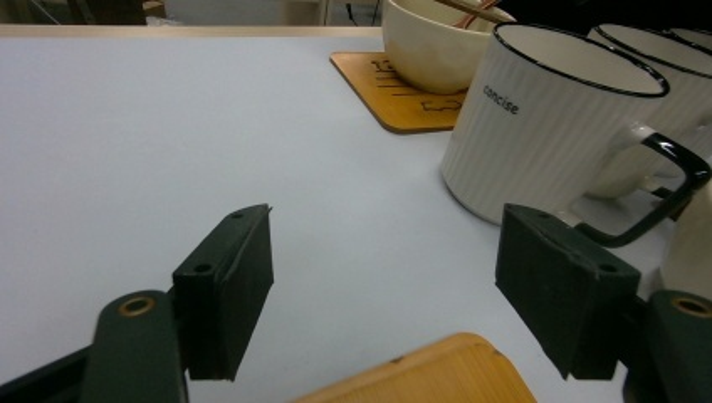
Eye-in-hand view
* **Euclidean the spot at pixel (49, 151)–the mug located at (544, 126):** 266 mm
* **the spot at pixel (309, 303) to the spot at pixel (467, 240) dist:** 101 mm
* **depth reading for the mug located at (544, 126):** 175 mm
* **the spot at pixel (603, 197) depth estimate:** 262 mm
* **straight-line distance the spot at pixel (603, 197) to the spot at pixel (664, 229):** 46 mm
